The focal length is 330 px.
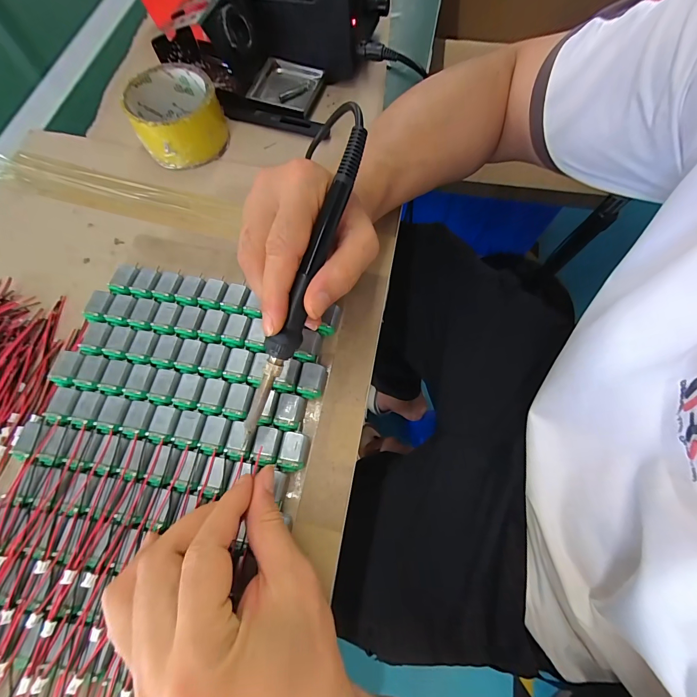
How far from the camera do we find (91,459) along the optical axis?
234 millimetres

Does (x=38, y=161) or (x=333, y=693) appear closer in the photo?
(x=333, y=693)

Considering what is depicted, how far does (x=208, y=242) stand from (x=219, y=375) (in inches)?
5.35

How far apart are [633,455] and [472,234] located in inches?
35.97

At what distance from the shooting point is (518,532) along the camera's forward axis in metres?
0.33

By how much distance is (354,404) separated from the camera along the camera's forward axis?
266 mm

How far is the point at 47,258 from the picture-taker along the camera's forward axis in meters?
0.30

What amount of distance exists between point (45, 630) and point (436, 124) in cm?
44.5

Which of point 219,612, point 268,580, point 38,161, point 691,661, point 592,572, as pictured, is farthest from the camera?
point 38,161

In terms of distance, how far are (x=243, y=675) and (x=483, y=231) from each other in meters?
1.11

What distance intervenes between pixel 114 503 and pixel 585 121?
17.56 inches

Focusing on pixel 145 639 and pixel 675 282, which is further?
pixel 675 282

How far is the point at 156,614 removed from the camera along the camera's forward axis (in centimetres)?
15.4

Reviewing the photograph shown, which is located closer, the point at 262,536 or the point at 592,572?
the point at 262,536

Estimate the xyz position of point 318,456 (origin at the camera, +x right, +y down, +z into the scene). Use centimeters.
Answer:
(-2.2, 8.2, 25.3)

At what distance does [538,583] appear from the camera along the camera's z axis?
0.33 metres

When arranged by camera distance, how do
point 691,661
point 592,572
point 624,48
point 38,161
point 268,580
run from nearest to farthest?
1. point 268,580
2. point 691,661
3. point 624,48
4. point 592,572
5. point 38,161

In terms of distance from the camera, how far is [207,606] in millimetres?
145

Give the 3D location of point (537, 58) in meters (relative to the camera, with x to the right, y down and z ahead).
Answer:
(0.169, -0.259, 0.299)

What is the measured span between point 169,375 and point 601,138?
14.93 inches

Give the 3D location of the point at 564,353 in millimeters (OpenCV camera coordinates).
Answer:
(188, 4, 290)

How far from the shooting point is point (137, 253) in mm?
309

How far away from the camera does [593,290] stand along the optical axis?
892mm
